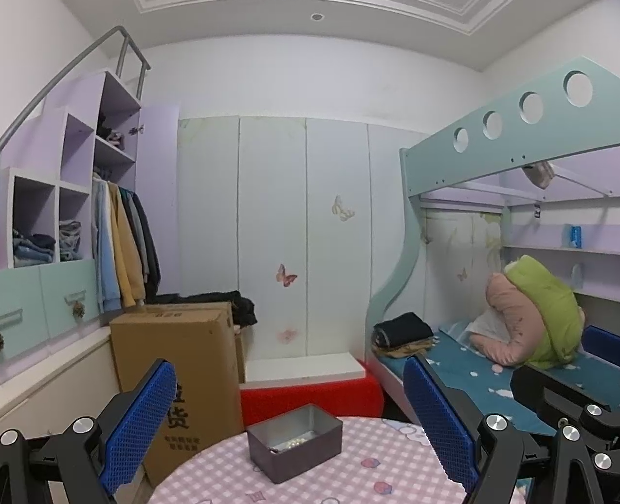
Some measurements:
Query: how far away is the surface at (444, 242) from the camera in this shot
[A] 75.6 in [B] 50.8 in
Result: A
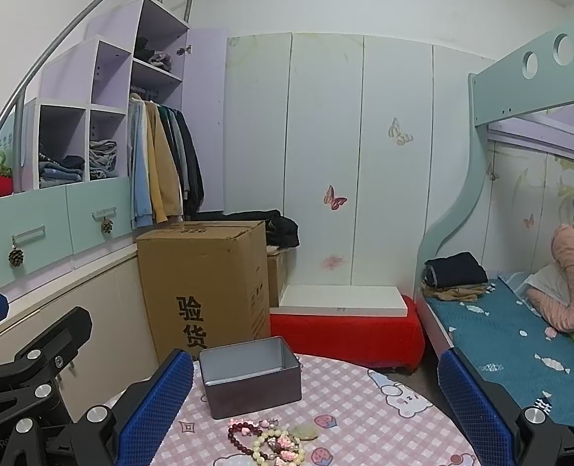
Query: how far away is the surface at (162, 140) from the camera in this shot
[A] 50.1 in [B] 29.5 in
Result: A
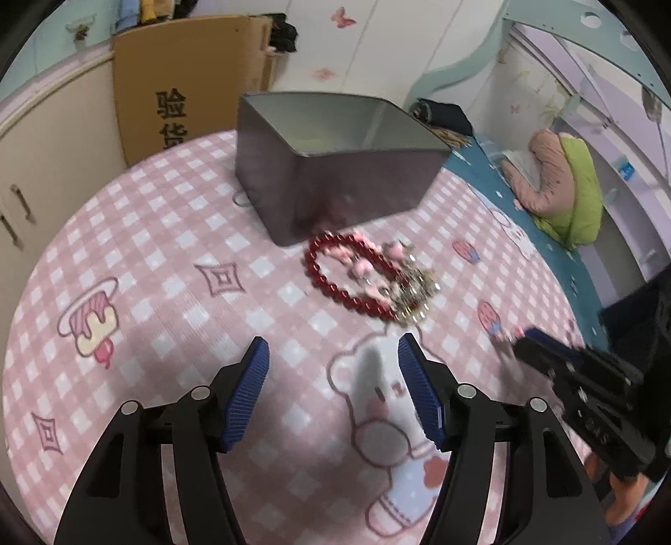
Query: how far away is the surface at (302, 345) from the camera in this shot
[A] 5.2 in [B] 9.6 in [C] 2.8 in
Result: A
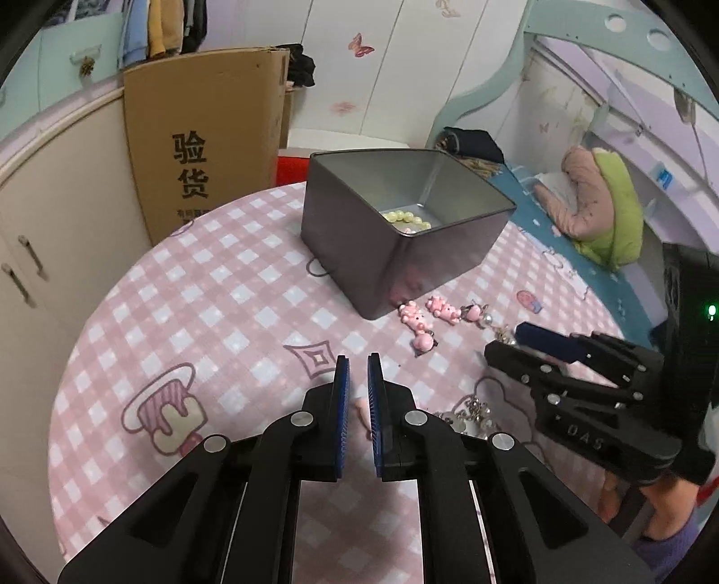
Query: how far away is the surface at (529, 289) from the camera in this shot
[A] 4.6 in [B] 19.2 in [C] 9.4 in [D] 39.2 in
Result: C
